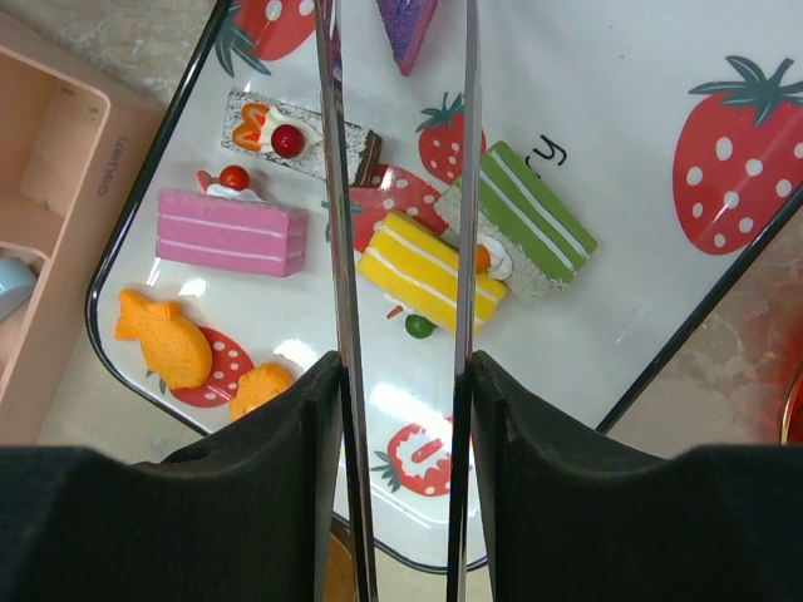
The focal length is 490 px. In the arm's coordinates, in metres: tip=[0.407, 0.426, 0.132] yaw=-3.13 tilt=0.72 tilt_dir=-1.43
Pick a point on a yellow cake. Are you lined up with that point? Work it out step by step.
Yellow cake: pixel (408, 262)
Where the gripper would land if it went straight down: (427, 311)
Offset right in the picture ≈ -0.009 m
Offset up in the picture ≈ 0.023 m
Picture right, in the arm's axes = (cos(yaw), sin(yaw)) = (cos(-3.13), sin(-3.13)) = (-1.000, -0.012)
Picture up, in the arm's axes = (-sin(yaw), cos(yaw)) = (0.012, -1.000)
Move = offset right × picture right + offset up × picture up = -0.009 × (-1.000, -0.012) + 0.023 × (0.012, -1.000) = (0.009, -0.023) m
Goal = tip + move = (0.407, 0.426) + (0.009, -0.023) = (0.416, 0.403) m
Distance to move = √(0.009² + (-0.023)²) = 0.025 m
Lined up (within 0.02 m)? 0.025 ≥ 0.02, so no
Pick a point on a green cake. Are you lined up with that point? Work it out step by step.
Green cake: pixel (547, 245)
Where the gripper would land if it went straight down: (427, 311)
Offset right in the picture ≈ 0.051 m
Offset up in the picture ≈ 0.031 m
Picture right, in the arm's axes = (cos(yaw), sin(yaw)) = (cos(-3.13), sin(-3.13)) = (-1.000, -0.012)
Picture up, in the arm's axes = (-sin(yaw), cos(yaw)) = (0.012, -1.000)
Move = offset right × picture right + offset up × picture up = 0.051 × (-1.000, -0.012) + 0.031 × (0.012, -1.000) = (-0.051, -0.032) m
Goal = tip + move = (0.407, 0.426) + (-0.051, -0.032) = (0.356, 0.394) m
Distance to move = √((-0.051)² + (-0.032)²) = 0.060 m
Lined up (within 0.02 m)? 0.060 ≥ 0.02, so no
